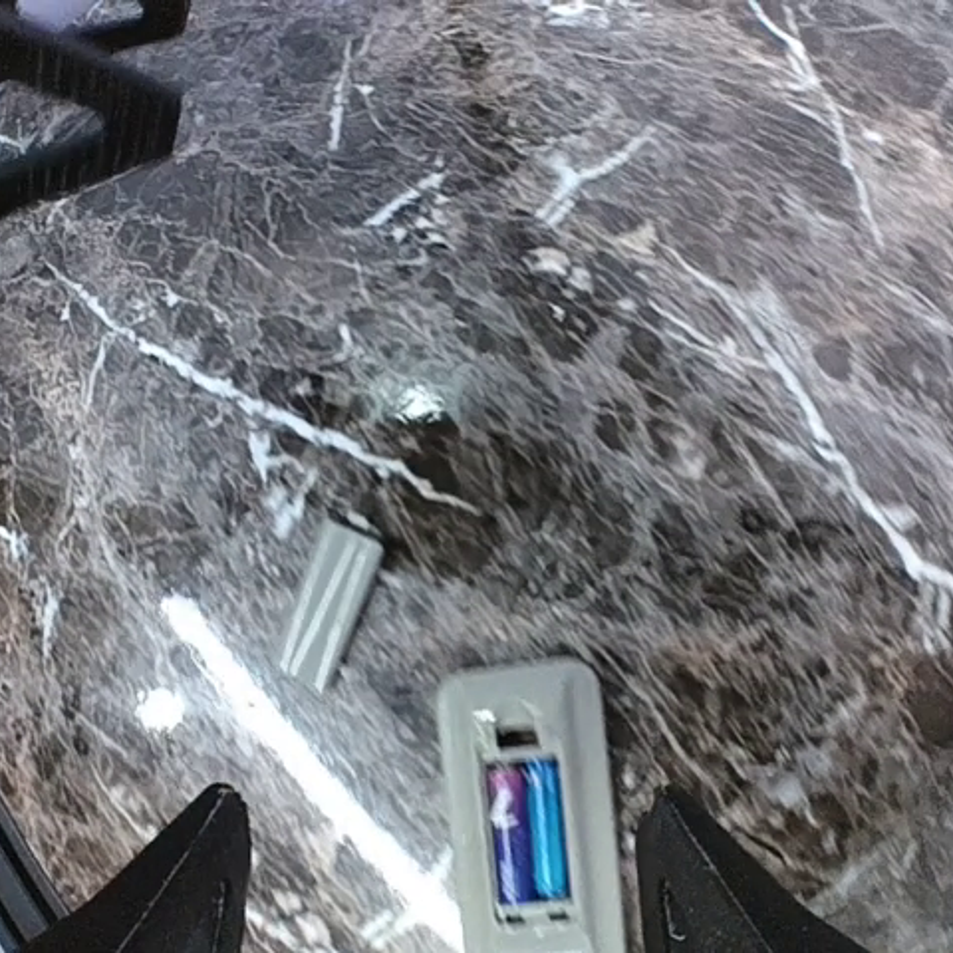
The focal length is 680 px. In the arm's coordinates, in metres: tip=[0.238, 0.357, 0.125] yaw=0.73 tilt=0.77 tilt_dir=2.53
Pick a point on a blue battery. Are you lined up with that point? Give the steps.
Blue battery: pixel (539, 773)
Where the gripper would land, going straight down: (519, 756)
Offset right in the image ~ 0.005 m
Offset up in the image ~ -0.005 m
Image right, in the arm's axes = (cos(yaw), sin(yaw)) = (cos(0.73), sin(0.73)) = (0.745, 0.667)
Image up, in the arm's axes = (-sin(yaw), cos(yaw)) = (-0.667, 0.745)
Move = offset right * image right + offset up * image up = 0.005 * (0.745, 0.667) + (-0.005) * (-0.667, 0.745) = (0.007, 0.000) m
New position = tip + move = (0.238, 0.357) + (0.007, 0.000) = (0.245, 0.357) m
Length of the move = sqrt(0.007**2 + 0.000**2) = 0.007 m
Lined up (within 0.02 m)? 0.007 < 0.02, so yes
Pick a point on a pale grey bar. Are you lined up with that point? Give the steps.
Pale grey bar: pixel (346, 560)
Where the gripper would land, going straight down: (519, 756)
Offset right in the image ~ -0.062 m
Offset up in the image ~ 0.063 m
Image right, in the arm's axes = (cos(yaw), sin(yaw)) = (cos(0.73), sin(0.73)) = (0.745, 0.667)
Image up, in the arm's axes = (-sin(yaw), cos(yaw)) = (-0.667, 0.745)
Move = offset right * image right + offset up * image up = -0.062 * (0.745, 0.667) + 0.063 * (-0.667, 0.745) = (-0.088, 0.006) m
New position = tip + move = (0.238, 0.357) + (-0.088, 0.006) = (0.150, 0.363) m
Length of the move = sqrt((-0.088)**2 + 0.006**2) = 0.088 m
Lined up (within 0.02 m)? 0.088 >= 0.02, so no
